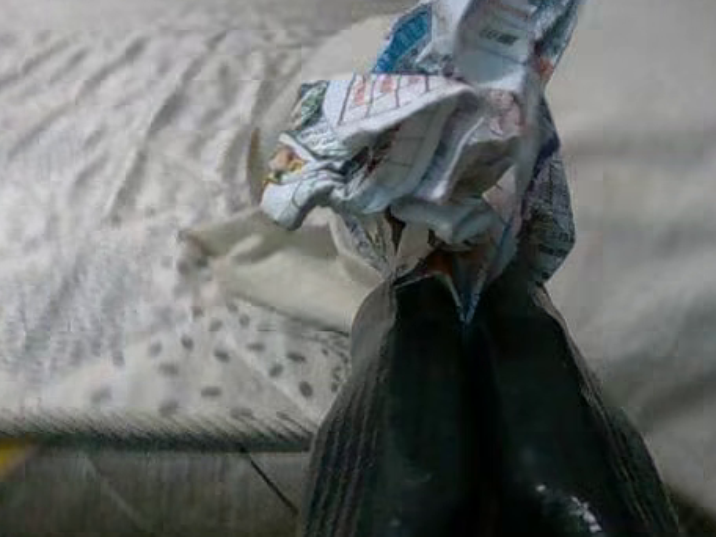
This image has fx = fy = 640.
What depth does the camera see the point at (126,87) at? A rough figure will do. Use a full sentence.
From the viewpoint of this photo, the point at (126,87) is 58 cm away.
From this vantage point, how far off is the crumpled paper wrapper @ (449,115)? A rough figure will do. Use a full sentence.
The distance between the camera and the crumpled paper wrapper @ (449,115) comes out to 7 cm.
Could you estimate how far the point at (162,435) is from the camera? A rough figure will do. Use a full sentence.
Along the camera's viewing axis, the point at (162,435) is 26 cm out.
please estimate depth for the point at (184,13)
A rough figure will do. Use a full sentence.
Along the camera's viewing axis, the point at (184,13) is 86 cm out.
Find which of the point at (332,437) and the point at (126,0) lies farther from the camera. Use a full sentence.
Ranking the point at (332,437) and the point at (126,0) by depth, the farther comes out as the point at (126,0).
